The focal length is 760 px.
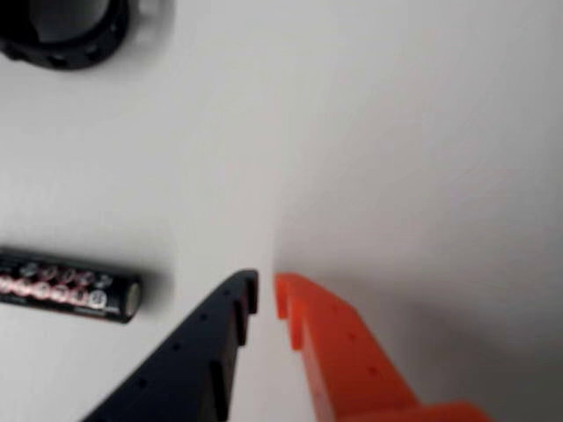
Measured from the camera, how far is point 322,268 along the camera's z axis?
0.115 meters

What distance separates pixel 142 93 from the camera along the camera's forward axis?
118mm

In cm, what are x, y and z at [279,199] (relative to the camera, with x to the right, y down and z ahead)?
(-0.1, 0.0, 11.5)

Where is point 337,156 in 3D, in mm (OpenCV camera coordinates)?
(8, -7, 116)

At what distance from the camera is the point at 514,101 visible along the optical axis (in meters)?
0.119

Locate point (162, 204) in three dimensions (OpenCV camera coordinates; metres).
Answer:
(-0.018, 0.000, 0.115)

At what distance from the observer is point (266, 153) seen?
116 mm

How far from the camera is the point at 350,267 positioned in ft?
0.376

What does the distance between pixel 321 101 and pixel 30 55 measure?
44 mm

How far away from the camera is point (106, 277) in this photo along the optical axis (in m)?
0.111

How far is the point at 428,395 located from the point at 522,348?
0.053 feet

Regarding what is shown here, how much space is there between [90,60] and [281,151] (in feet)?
0.104

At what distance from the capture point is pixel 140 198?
11.5 centimetres

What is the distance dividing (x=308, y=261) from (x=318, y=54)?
0.033m

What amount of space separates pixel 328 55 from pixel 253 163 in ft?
0.068

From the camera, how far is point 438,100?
0.118m

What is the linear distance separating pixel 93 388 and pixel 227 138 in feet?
0.140

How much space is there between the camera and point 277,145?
0.116 meters
